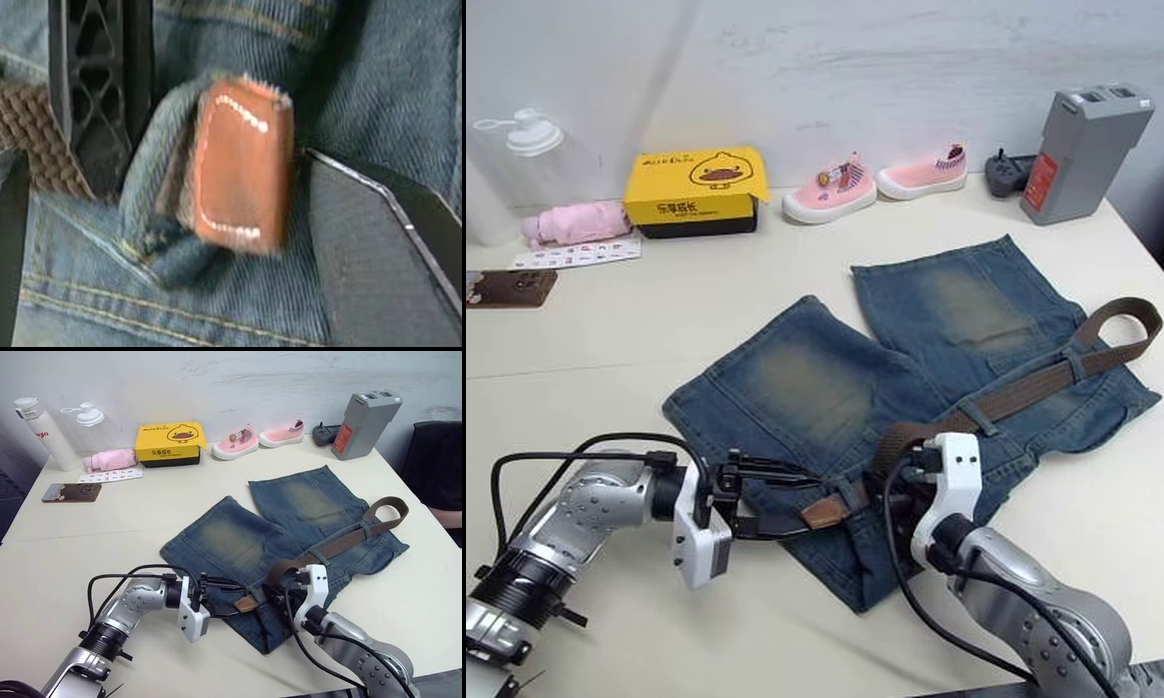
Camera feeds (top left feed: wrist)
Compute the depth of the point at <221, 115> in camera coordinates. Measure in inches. 5.6
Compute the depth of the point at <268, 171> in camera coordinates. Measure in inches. 5.2
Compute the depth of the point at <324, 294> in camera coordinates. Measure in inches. 4.9
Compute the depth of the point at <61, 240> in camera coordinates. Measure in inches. 7.2
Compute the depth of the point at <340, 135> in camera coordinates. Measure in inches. 5.1
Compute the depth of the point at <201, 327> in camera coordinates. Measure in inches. 5.4
